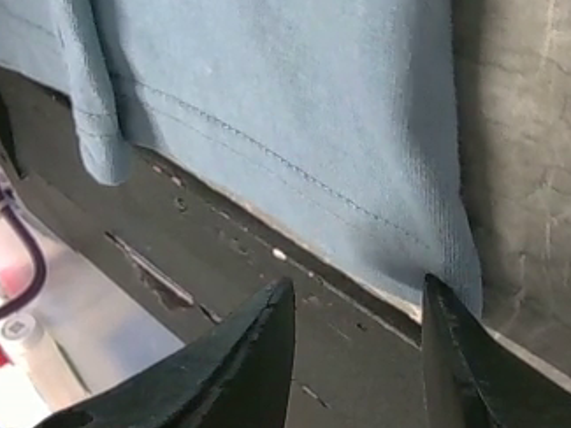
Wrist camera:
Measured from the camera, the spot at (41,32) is 23.7 cm away.
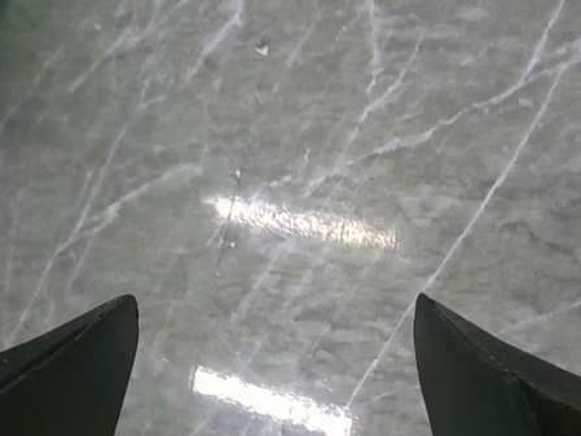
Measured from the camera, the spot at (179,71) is 44.3 cm away.
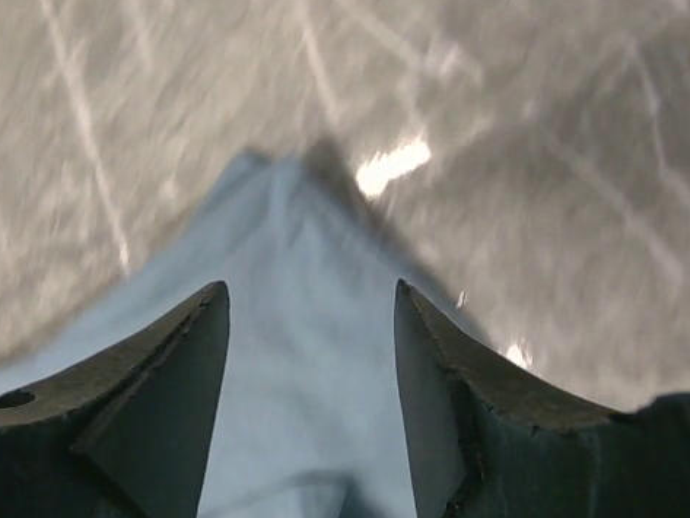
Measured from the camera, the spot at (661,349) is 17.8 cm away.
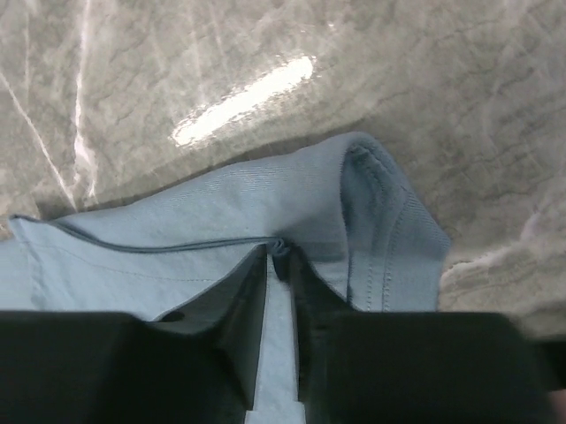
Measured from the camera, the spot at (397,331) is 3.3 cm away.
